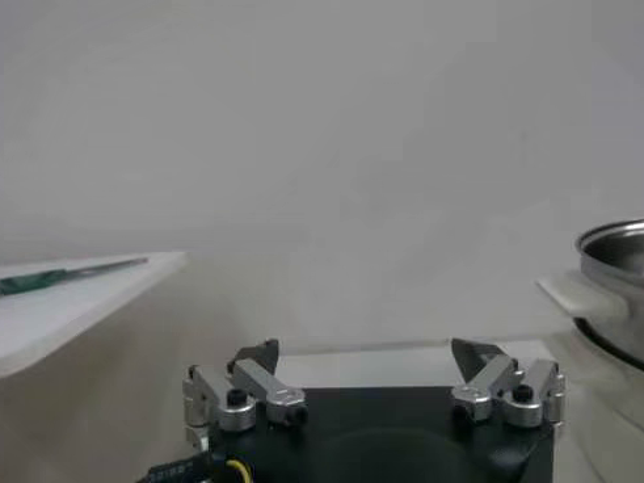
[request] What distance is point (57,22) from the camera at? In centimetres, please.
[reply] It's about 64.8 cm away.
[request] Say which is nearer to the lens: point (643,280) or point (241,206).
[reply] Point (643,280) is nearer the lens.
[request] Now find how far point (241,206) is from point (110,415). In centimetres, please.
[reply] That's roughly 48.3 cm.
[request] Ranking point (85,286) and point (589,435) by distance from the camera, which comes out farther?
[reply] The farther one is point (85,286).
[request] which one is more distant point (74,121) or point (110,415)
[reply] Point (110,415) lies farther out.
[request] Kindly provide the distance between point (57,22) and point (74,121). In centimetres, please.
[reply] Roughly 13.8 cm.
